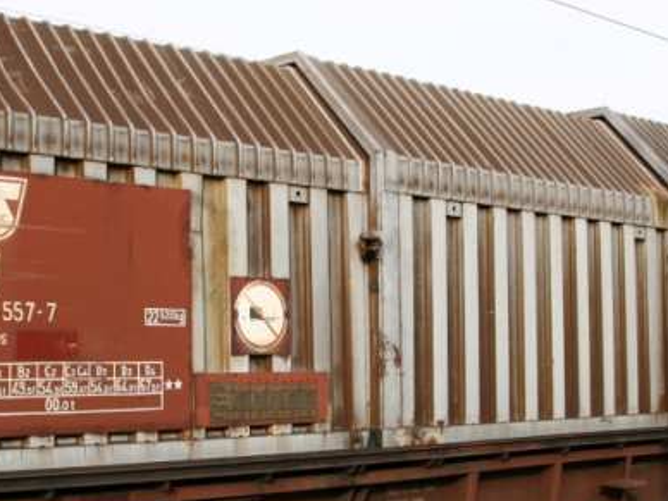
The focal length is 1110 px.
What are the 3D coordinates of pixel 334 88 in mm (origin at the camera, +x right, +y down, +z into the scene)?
(-2, -1184, 8286)

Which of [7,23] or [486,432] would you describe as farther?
[486,432]

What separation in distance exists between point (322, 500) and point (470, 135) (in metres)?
3.32

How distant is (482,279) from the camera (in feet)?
28.2

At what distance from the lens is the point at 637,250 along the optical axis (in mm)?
10263

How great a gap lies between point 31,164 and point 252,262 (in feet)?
5.40

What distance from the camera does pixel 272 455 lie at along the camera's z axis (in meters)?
6.96

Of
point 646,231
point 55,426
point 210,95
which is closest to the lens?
point 55,426

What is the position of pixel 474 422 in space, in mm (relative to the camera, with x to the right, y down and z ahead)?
(1046, 1294, 8386)

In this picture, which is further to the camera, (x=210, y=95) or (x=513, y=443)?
(x=513, y=443)

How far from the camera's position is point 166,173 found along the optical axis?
664 cm

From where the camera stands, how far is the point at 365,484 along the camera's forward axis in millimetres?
7536

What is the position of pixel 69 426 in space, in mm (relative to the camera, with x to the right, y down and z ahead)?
(-1452, 964, 5973)

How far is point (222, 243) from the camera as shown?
22.6 ft

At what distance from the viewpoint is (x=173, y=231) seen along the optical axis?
6.57 metres

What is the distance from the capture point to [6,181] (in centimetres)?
581

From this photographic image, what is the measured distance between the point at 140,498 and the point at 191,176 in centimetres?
196

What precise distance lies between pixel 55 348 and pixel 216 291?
1.22m

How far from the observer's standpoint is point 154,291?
21.2 ft

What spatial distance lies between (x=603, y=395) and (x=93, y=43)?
5.29 m

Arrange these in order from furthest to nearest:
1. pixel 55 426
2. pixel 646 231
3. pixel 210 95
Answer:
pixel 646 231, pixel 210 95, pixel 55 426

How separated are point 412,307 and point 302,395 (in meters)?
1.19

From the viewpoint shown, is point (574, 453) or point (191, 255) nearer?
point (191, 255)
